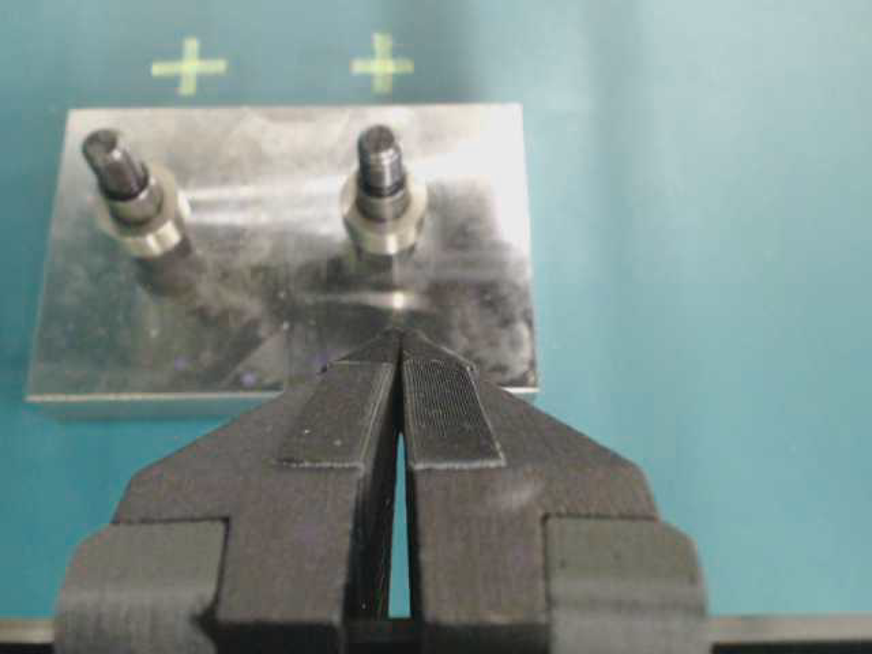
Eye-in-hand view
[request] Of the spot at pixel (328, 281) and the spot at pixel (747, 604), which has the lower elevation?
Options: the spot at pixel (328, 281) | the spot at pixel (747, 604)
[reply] the spot at pixel (747, 604)
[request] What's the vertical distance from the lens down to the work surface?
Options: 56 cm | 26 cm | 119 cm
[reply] 26 cm
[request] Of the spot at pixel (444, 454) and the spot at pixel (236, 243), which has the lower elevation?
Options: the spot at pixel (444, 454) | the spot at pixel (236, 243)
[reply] the spot at pixel (236, 243)
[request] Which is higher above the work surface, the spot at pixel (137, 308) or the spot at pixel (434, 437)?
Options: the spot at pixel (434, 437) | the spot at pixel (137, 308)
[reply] the spot at pixel (434, 437)
